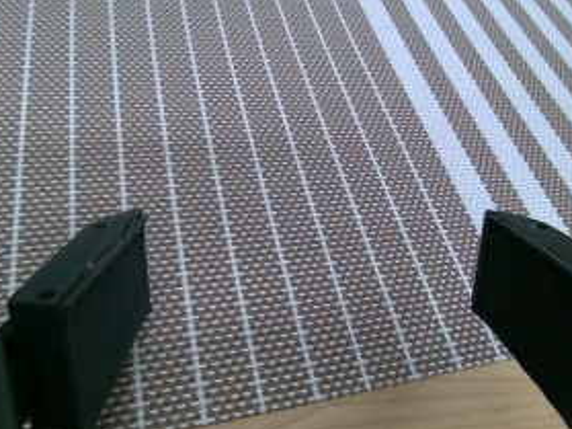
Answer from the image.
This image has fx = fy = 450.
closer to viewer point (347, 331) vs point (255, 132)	point (347, 331)
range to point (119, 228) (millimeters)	82
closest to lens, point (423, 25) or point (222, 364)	point (222, 364)
